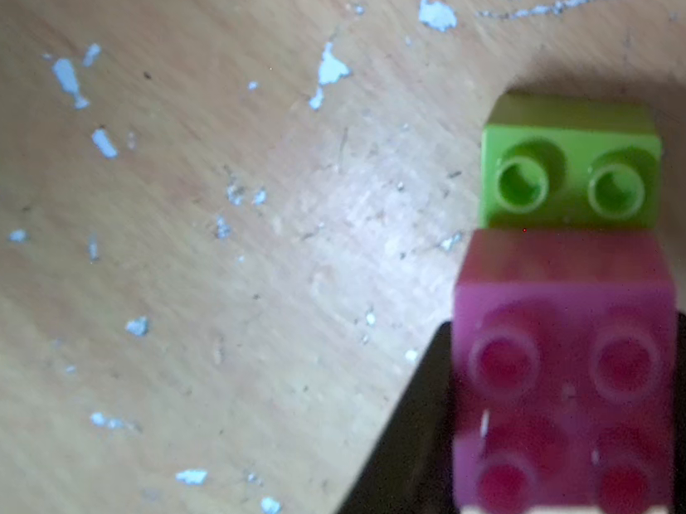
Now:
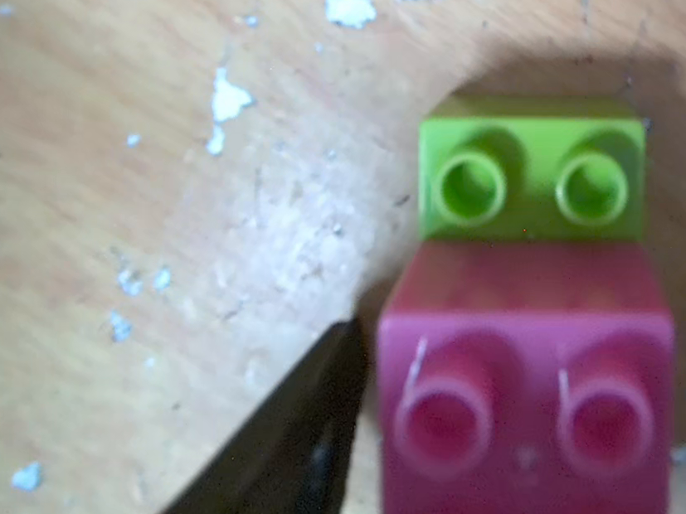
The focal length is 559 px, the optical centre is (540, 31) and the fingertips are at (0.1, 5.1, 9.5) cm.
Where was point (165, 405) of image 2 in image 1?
[248, 294]
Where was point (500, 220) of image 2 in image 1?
[543, 210]
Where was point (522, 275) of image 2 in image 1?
[561, 253]
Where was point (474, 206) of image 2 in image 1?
[523, 197]
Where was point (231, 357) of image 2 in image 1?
[303, 268]
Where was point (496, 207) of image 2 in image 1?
[540, 200]
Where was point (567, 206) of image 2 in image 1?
[596, 202]
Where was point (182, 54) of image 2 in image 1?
[301, 26]
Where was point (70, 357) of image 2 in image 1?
[181, 243]
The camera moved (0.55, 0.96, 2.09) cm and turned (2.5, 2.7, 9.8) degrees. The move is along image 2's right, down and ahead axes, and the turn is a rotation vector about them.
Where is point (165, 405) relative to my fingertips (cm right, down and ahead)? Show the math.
In image 1: (248, 294)
Lens distortion: small
Without the rotation = (248, 294) rotated by (-2.5, -2.7, -9.8) degrees = (260, 382)
Disparity in x = 260 - 165 = 95 px
Pixels from centre = 260 - 540 = -280 px
Depth = (focal length * move right - pixels from centre * move ahead) / disparity = (559 * 0.55 - (-280) * 2.09) / 95 = (307.45 - (-585.2)) / 95 = 892.65 / 95 = 9.4 cm
Right of the camera ≈ -6.3 cm
Down from the camera ≈ 5.9 cm
From the fingertips = (right, down, depth) - fingertips = (-6.3, 5.9, 9.4) - (0.1, 5.1, 9.5) = (-6.4, 0.8, -0.1) cm
Would the fingertips close on that exact spot? no
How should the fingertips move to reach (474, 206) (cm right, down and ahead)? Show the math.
In image 1: (523, 197)
Lens distortion: small, but non-square pixels can throw off triangulation
Estimated depth ≈ 8.1 cm
Right of the camera = (x - centre x) * depth / focal length = (474 - 540) * 8.1 / 559 = -1.0 cm
Down from the camera = (y - centre y) * depth / focal length = (206 - 31) * 8.1 / 559 = 2.5 cm
From the fingertips = (right, down, depth) - fingertips = (-1.0, 2.5, 8.1) - (0.1, 5.1, 9.5) = (-1.1, -2.6, -1.4) cm
Would the fingertips close on that exact spot? no
